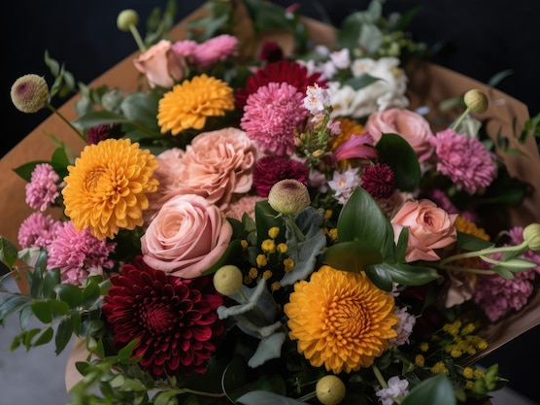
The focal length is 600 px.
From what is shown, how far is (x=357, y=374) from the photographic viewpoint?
1.84 feet

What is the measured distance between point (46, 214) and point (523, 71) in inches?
25.8

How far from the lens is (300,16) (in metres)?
0.97

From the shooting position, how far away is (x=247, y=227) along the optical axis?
1.90ft

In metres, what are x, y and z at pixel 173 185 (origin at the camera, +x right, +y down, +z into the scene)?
(-0.10, -0.02, 0.61)

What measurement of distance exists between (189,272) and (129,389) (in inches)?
4.4

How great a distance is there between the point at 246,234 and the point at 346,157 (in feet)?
0.43

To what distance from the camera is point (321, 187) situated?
2.05 feet

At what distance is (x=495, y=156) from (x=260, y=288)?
1.40ft

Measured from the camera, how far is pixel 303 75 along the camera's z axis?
69 centimetres

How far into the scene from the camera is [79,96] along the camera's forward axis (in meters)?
0.81

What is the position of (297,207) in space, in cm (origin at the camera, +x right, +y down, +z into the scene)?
(2, 0, 48)

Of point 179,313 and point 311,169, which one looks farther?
point 311,169

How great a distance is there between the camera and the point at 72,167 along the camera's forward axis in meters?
0.58

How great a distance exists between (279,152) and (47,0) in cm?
86

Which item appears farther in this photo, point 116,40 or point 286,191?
point 116,40

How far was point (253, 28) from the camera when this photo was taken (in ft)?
3.06

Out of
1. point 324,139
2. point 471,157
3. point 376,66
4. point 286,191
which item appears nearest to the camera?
point 286,191

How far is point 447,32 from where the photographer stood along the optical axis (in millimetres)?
878

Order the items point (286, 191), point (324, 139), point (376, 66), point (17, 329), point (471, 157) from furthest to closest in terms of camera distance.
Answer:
point (17, 329)
point (376, 66)
point (471, 157)
point (324, 139)
point (286, 191)

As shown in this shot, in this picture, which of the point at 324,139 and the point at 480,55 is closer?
the point at 324,139

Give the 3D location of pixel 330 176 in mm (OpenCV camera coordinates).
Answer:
(65, -28, 646)

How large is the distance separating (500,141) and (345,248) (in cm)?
37
